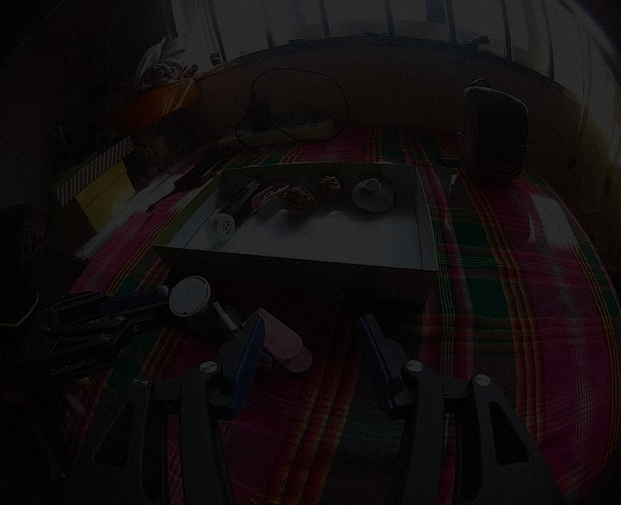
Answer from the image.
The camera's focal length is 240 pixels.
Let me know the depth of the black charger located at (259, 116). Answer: approx. 17 inches
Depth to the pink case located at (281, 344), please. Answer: approx. 5 inches
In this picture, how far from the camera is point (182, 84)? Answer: approx. 16 inches
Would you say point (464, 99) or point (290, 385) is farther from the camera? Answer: point (464, 99)
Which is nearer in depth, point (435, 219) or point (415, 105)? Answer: point (435, 219)
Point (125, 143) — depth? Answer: approx. 14 inches
